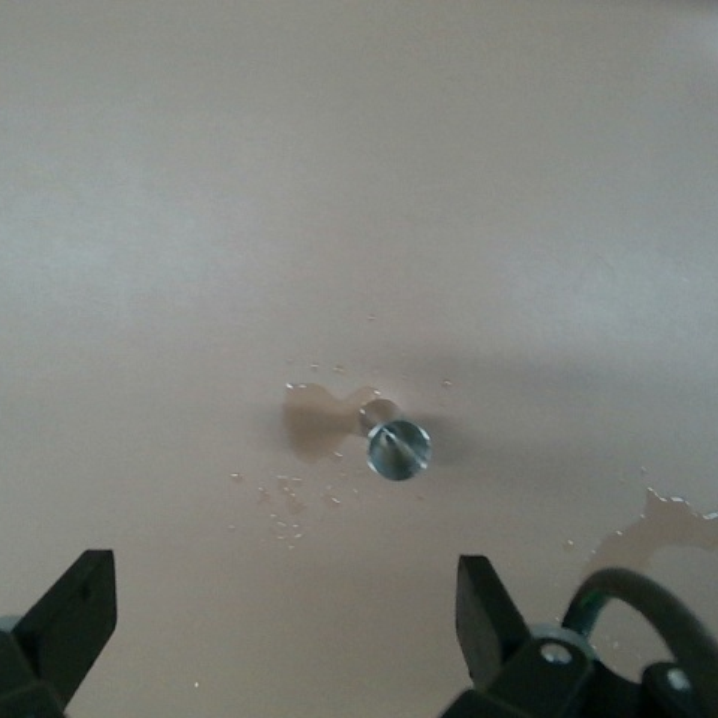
(1) Does the extended centerline of the gripper come within 0.4in of the brown spill at (x=320, y=419)?
Solution: Nope
